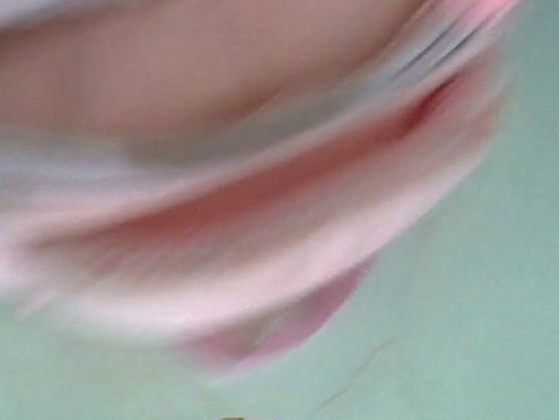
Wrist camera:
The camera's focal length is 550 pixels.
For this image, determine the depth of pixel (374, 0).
Approx. 22.2cm
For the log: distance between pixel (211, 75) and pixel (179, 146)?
Approx. 3.0cm
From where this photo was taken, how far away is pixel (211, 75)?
Approx. 19.9cm
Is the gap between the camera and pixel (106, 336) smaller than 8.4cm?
Nope
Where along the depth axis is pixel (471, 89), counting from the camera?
Approx. 23.1cm
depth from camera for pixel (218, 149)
Approx. 19.1cm
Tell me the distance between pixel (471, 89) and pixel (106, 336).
Approx. 17.0cm
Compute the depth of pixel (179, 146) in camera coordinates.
Approx. 18.9cm
